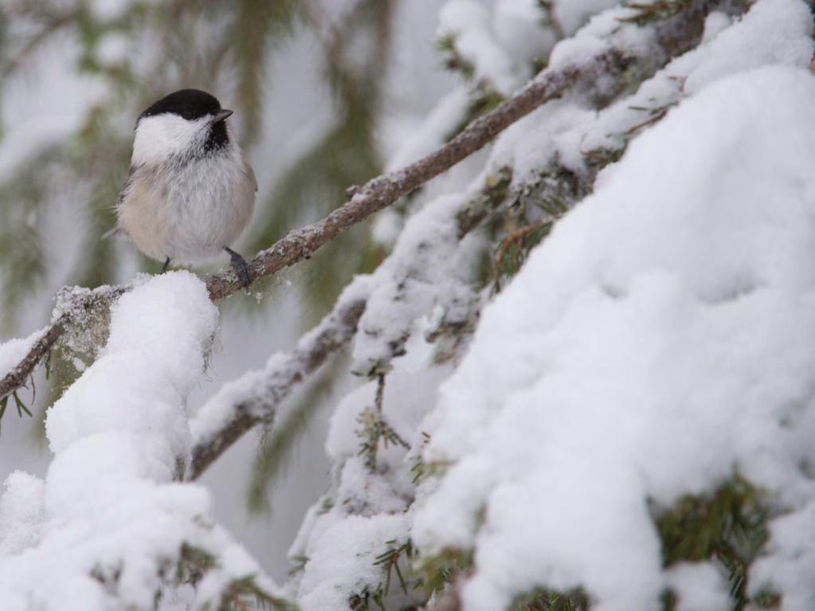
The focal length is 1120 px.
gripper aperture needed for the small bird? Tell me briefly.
Width-wise, the small bird comes in at 55 mm.

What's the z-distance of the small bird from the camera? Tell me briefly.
The range from the camera to the small bird is 452 mm.

